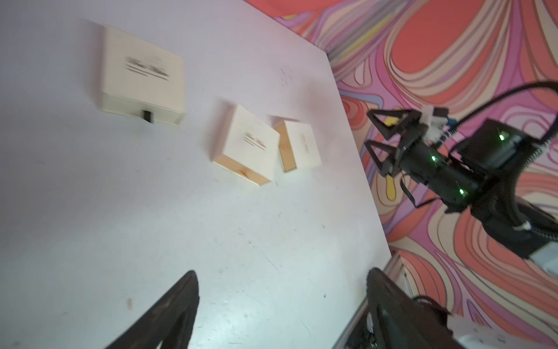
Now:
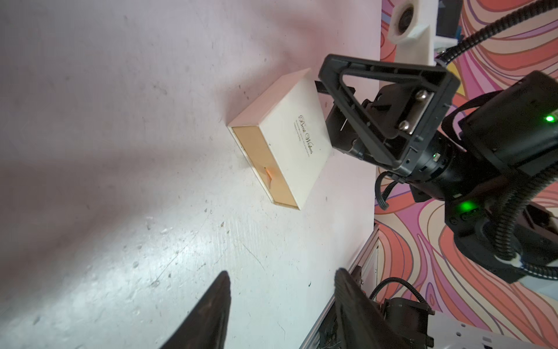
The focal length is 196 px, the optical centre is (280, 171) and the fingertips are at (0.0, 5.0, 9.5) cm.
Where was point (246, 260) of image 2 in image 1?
[265, 265]
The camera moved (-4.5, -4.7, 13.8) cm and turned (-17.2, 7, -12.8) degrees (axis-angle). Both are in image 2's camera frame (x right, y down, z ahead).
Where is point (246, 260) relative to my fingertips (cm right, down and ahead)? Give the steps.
Same point in image 1: (265, 265)
Lens distortion: small
Without the rotation = (265, 265) rotated by (17.2, -7, 12.8) degrees = (230, 194)
Shift in y = 194 - 260 = -66 px
Pixels from centre = 194 - 171 = 23 px
Depth = (focal length * move down - pixels from centre * move ahead) / shift = (196 * (-4.7) - 23 * 13.8) / (-66) = (-921.2 - 317.4) / (-66) = -1238.6 / (-66) = 18.8 cm
Right of the camera ≈ -3.3 cm
Down from the camera ≈ 8.0 cm
Offset = (right, down, depth) - fingertips = (-3.3, 8.0, 18.8) - (0.0, 5.0, 9.5) = (-3.3, 3.0, 9.3) cm
Would closing now pinch that exact spot? no
